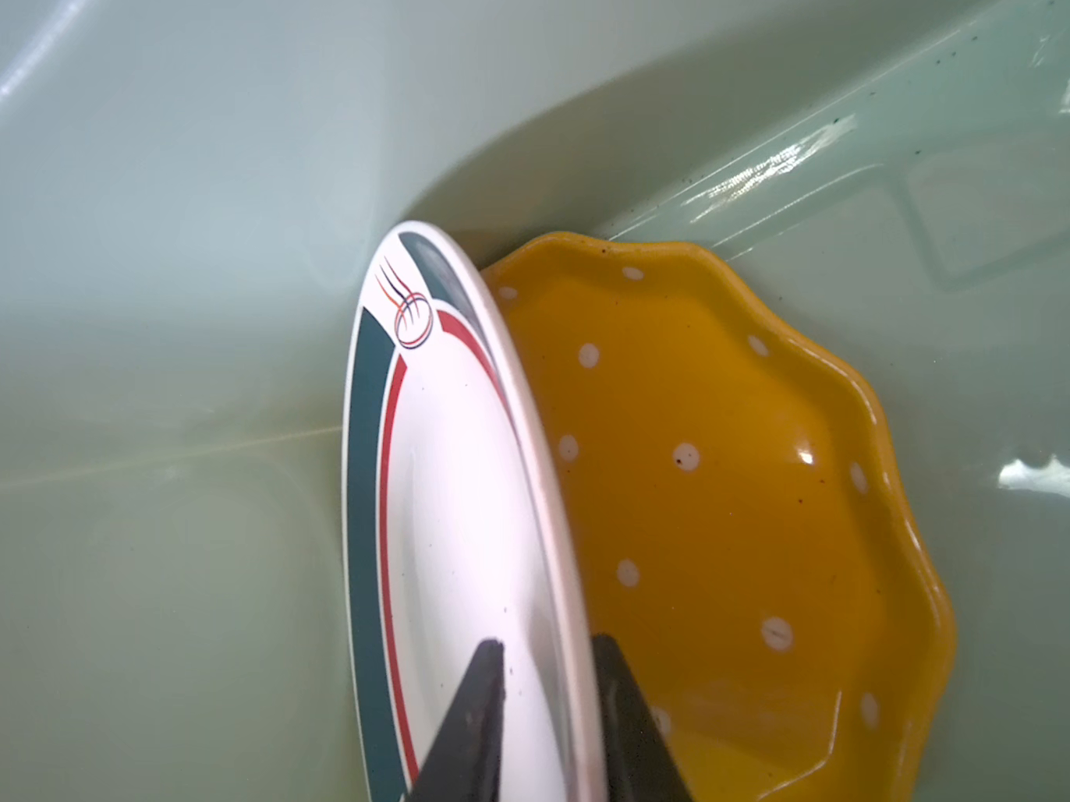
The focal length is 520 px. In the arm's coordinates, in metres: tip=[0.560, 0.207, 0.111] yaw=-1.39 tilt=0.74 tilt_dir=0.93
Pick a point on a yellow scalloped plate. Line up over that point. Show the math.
Yellow scalloped plate: at (760, 584)
Spot straight below the gripper: (665, 558)
Gap right in the image ≈ 0.027 m
Gap up in the image ≈ -0.004 m
Image right, in the arm's axes = (cos(yaw), sin(yaw)) = (cos(-1.39), sin(-1.39)) = (0.180, -0.984)
Image up, in the arm's axes = (-sin(yaw), cos(yaw)) = (0.984, 0.180)
Move = gap right × image right + gap up × image up = 0.027 × (0.180, -0.984) + (-0.004) × (0.984, 0.180) = (0.001, -0.027) m
Target = tip + move = (0.560, 0.207) + (0.001, -0.027) = (0.561, 0.180) m
Distance to move = √(0.001² + (-0.027)²) = 0.027 m
Lined up to begin with (within 0.02 m)? 0.027 ≥ 0.02, so no
